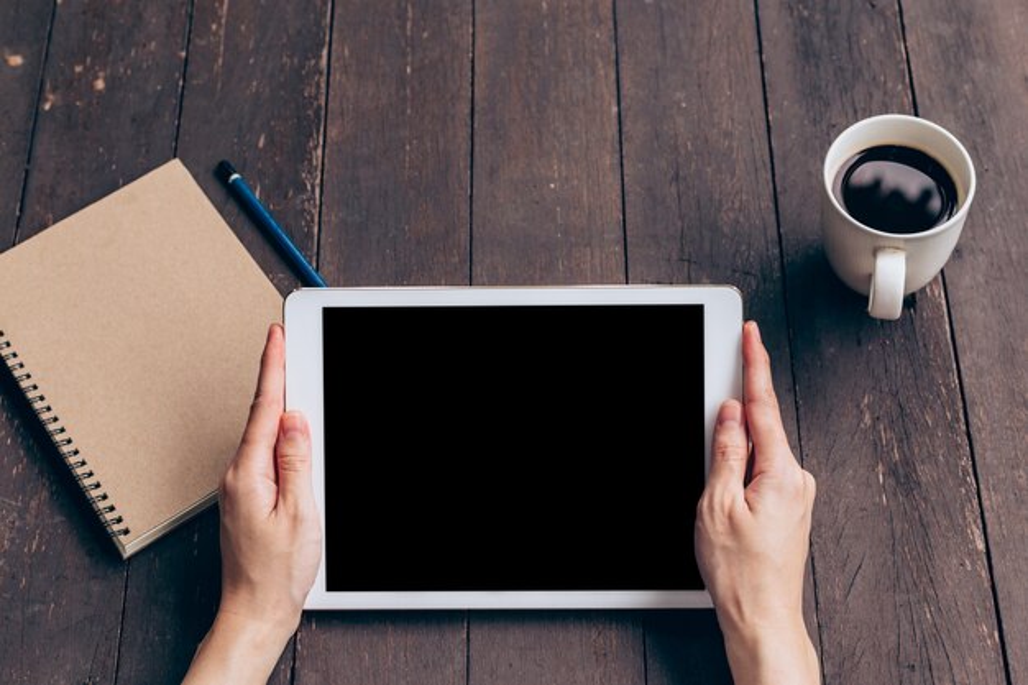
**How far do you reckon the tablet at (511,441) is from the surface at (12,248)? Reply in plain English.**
Straight-line distance, the tablet at (511,441) to the surface at (12,248): 32.4 cm.

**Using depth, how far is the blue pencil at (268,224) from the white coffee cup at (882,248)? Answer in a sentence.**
The real-world distance between the blue pencil at (268,224) and the white coffee cup at (882,248) is approximately 35.5 cm.

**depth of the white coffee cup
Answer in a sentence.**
The depth of the white coffee cup is 87.7 cm.

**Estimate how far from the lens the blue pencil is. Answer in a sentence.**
The z-distance from the camera to the blue pencil is 97.2 cm.

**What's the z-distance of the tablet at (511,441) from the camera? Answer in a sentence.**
Along the camera's viewing axis, the tablet at (511,441) is 90.0 cm out.

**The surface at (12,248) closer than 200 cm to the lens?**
Yes.

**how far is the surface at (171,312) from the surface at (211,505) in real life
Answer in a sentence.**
The estimated distance from the surface at (171,312) to the surface at (211,505) is 11.6 cm.

